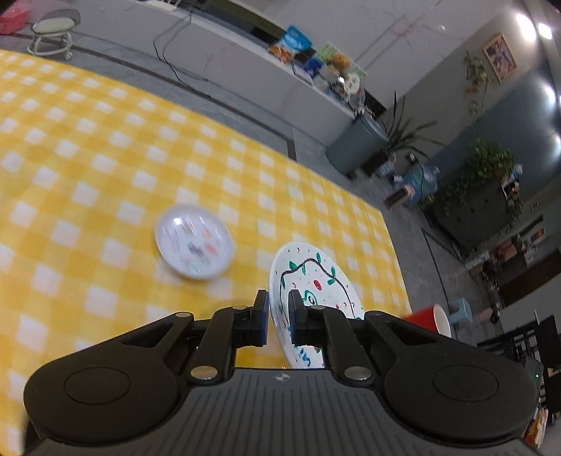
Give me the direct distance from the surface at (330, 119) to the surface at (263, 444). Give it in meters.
About 1.808 meters apart.
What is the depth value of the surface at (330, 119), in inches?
I'd estimate 63.7 inches.
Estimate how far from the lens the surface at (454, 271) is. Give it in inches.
Roughly 93.3 inches.
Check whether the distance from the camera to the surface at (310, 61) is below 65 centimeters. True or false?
false
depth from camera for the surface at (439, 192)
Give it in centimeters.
Around 241.0 centimeters.
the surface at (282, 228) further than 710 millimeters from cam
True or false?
false
